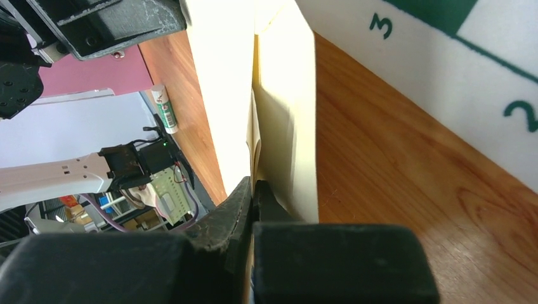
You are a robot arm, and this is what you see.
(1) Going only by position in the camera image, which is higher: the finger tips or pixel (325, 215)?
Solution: The finger tips.
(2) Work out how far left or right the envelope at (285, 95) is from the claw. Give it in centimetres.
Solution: 1.4 centimetres right.
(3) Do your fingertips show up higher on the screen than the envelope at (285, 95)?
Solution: No.
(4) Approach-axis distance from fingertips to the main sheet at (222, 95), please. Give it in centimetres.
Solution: Around 6.6 centimetres.
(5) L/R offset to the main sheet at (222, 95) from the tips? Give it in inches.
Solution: 1.0 inches left.
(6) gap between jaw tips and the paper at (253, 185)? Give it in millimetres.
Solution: Around 21 millimetres.
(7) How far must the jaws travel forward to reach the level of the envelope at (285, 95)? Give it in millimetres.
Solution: Around 7 millimetres.
